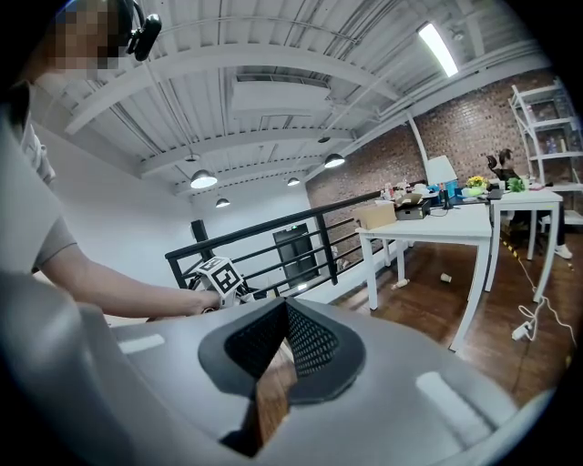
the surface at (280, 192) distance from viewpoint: 5.8 m.
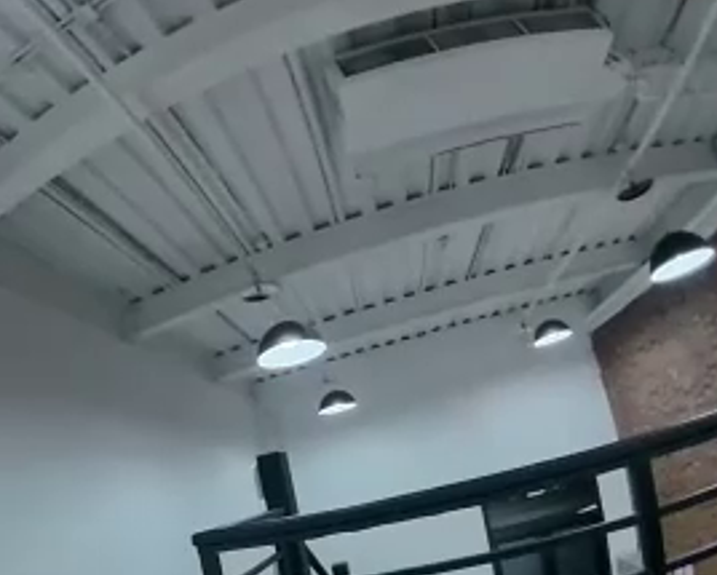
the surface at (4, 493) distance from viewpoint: 1.4 m.
